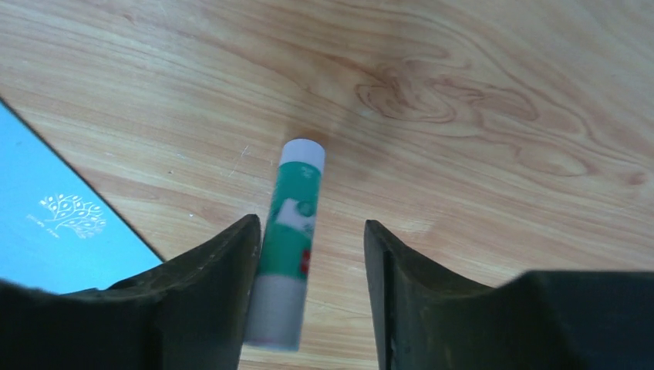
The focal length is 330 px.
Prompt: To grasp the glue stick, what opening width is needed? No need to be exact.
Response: 0.02 m.

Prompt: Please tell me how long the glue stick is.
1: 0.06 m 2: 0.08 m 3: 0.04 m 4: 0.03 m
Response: 2: 0.08 m

